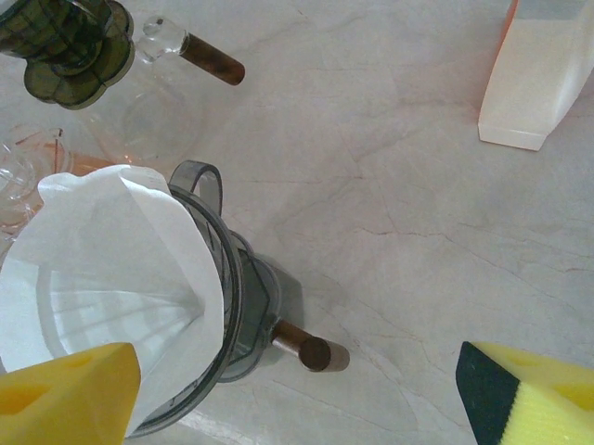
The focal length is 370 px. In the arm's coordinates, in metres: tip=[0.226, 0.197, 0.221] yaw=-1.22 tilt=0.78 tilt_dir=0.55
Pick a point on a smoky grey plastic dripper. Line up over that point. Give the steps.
Smoky grey plastic dripper: at (234, 278)
Where the gripper would land: (350, 345)
Gap right in the picture ≈ -0.033 m
Gap up in the picture ≈ 0.028 m
Picture right, in the arm's axes = (cos(yaw), sin(yaw)) = (cos(-1.22), sin(-1.22)) = (0.344, -0.939)
Picture up, in the arm's axes = (-sin(yaw), cos(yaw)) = (0.939, 0.344)
Move = gap right × picture right + gap up × picture up = -0.033 × (0.344, -0.939) + 0.028 × (0.939, 0.344) = (0.015, 0.041) m
New position = tip + move = (0.226, 0.197) + (0.015, 0.041) = (0.241, 0.238) m
Distance to move = √(0.015² + 0.041²) = 0.044 m
Lined up to begin with (within 0.02 m)? 0.044 ≥ 0.02, so no
